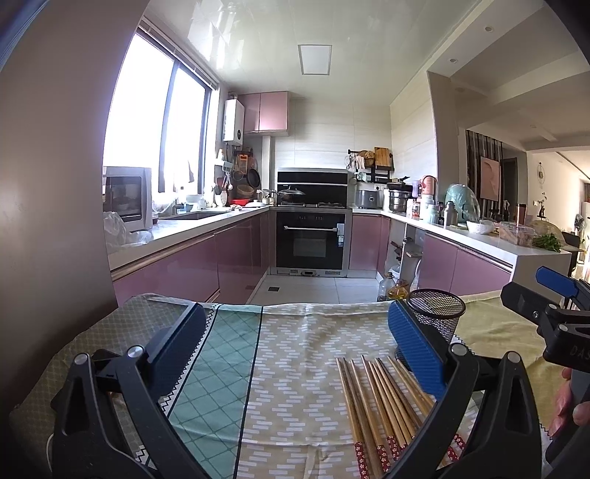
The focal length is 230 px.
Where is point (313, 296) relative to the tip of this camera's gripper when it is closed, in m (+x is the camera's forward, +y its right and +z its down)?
(1.928, 0.162, 0.506)

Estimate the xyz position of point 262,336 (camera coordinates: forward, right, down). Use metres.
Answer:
(0.334, -0.054, 0.156)

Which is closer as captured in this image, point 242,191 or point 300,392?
point 300,392

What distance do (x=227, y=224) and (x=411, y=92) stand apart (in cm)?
226.2

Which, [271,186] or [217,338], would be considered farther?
[271,186]

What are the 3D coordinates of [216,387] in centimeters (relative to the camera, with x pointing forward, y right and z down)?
(21.8, -9.7, 18.0)

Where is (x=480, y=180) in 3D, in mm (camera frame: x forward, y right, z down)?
(2600, 2878, -911)

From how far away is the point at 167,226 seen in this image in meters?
0.923

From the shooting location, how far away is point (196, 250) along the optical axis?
0.916 meters

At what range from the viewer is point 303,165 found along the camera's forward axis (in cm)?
283.8

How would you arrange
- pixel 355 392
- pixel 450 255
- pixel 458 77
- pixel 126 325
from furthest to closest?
pixel 458 77 > pixel 450 255 > pixel 126 325 > pixel 355 392

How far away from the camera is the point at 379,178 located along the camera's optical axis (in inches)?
108.34

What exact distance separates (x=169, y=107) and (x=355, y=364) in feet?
6.681

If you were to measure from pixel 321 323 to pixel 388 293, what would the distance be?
1.461 metres

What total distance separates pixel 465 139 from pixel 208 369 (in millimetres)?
3901

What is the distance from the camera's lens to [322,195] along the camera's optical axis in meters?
2.720

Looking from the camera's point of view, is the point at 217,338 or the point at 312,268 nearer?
the point at 217,338

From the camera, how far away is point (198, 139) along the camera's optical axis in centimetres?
206.9

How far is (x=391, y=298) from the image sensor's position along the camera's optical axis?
157.7 cm

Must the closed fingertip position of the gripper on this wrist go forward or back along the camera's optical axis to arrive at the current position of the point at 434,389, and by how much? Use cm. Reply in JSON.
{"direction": "back", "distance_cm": 7.4}

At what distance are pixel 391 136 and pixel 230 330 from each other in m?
3.105

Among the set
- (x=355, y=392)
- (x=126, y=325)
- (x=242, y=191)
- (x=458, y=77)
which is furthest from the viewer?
(x=242, y=191)

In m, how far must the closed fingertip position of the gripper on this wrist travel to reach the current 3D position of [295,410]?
0.167

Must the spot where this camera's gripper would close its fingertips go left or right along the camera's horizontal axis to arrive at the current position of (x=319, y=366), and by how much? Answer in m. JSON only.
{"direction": "right", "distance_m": 0.031}

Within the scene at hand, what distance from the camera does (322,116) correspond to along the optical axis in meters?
2.689

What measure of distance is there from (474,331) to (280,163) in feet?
9.378

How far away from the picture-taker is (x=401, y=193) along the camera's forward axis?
2.004 m
